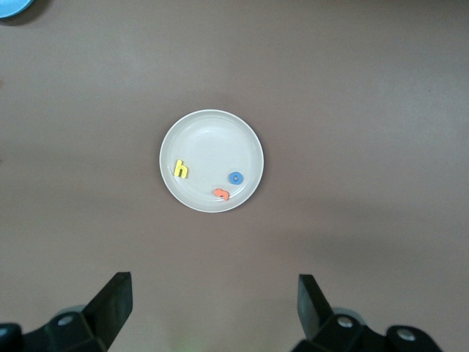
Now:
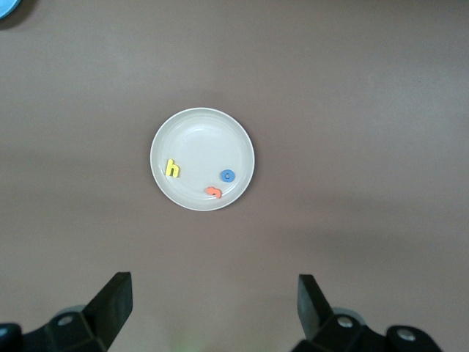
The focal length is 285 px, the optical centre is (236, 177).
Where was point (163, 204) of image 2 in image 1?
[169, 204]
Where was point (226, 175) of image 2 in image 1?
[234, 177]
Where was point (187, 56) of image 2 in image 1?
[199, 58]
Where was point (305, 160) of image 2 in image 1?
[314, 165]
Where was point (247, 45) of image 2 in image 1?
[260, 49]
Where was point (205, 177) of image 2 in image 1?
[213, 178]
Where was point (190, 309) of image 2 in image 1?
[193, 311]
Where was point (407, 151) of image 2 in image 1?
[414, 159]
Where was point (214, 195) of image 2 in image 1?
[221, 197]
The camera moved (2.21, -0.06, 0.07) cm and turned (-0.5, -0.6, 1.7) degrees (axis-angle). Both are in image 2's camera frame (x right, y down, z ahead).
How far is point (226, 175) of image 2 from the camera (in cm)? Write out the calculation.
Match in image 1: (234, 177)
Lens distortion: small
With the camera's turn undone = (234, 177) rotated by (0.5, 0.6, -1.7) degrees = (237, 175)
Shift in x = 237 - 226 = 11 px
Pixels from centre = 237 - 236 = 1 px
Depth = (focal length × move right - pixels from centre × move ahead) / shift = (285 × 2.21 - 1 × 0.07) / 11 = (629.85 - 0.07) / 11 = 629.78 / 11 = 57.3 cm
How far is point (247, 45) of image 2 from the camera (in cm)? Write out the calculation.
Match in image 1: (260, 49)
Lens distortion: small
With the camera's turn undone = (260, 49) rotated by (0.5, 0.6, -1.7) degrees = (259, 45)
Shift in x = 259 - 247 = 12 px
Pixels from centre = 259 - 236 = 23 px
Depth = (focal length × move right - pixels from centre × move ahead) / shift = (285 × 2.21 - 23 × 0.07) / 12 = (629.85 - 1.61) / 12 = 628.24 / 12 = 52.4 cm
